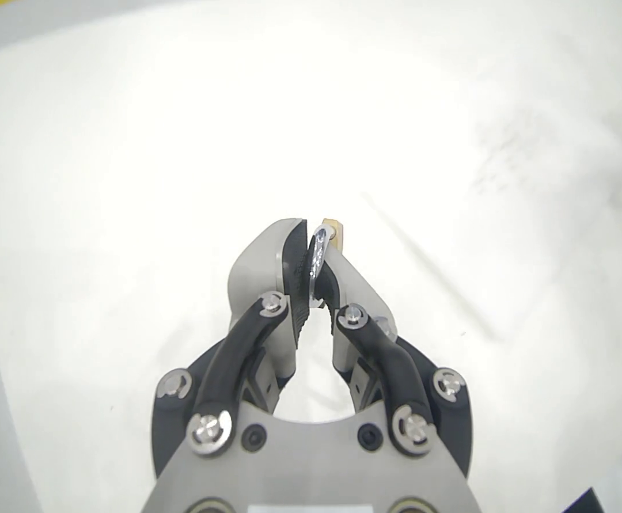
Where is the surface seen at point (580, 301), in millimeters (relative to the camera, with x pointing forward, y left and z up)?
(252, -266, -45)

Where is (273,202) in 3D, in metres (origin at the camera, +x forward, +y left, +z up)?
(0.238, 0.032, 0.047)

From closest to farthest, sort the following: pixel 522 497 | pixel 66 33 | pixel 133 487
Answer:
pixel 133 487, pixel 522 497, pixel 66 33

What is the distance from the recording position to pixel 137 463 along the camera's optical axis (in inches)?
7.41

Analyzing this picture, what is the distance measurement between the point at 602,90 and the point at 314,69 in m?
0.389

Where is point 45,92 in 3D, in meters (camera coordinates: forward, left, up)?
(0.234, 0.243, 0.149)

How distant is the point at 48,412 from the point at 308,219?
23.7cm

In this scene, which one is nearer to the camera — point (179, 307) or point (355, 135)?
point (179, 307)

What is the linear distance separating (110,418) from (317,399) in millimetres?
147

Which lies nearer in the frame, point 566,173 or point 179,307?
point 179,307

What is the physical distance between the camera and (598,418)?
23.3 cm

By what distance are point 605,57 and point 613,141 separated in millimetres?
157

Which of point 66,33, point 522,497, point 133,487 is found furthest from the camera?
point 66,33

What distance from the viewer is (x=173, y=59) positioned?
0.258 metres

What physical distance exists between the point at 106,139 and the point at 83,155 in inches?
0.89

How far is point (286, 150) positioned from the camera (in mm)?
250

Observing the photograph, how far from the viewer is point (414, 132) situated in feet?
0.880

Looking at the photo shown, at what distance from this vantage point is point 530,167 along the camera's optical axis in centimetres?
27.3

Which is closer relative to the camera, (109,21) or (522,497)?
(522,497)

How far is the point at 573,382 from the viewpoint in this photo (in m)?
0.236

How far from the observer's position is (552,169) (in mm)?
277

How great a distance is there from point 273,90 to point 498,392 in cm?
34.3

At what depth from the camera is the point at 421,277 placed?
0.783 feet
